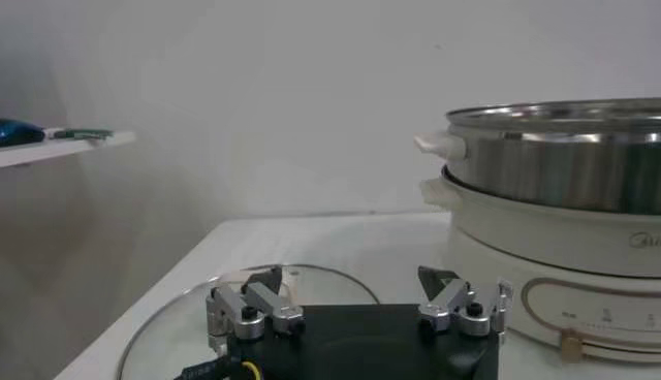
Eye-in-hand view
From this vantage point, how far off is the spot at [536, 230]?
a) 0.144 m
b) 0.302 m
b

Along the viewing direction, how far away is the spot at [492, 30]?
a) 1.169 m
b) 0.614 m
b

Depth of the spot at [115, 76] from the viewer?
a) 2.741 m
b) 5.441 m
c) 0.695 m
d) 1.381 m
c

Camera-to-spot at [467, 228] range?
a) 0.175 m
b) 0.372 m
b

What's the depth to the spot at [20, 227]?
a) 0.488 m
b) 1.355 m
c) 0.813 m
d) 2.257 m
c

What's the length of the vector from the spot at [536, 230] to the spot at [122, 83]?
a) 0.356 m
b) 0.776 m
b

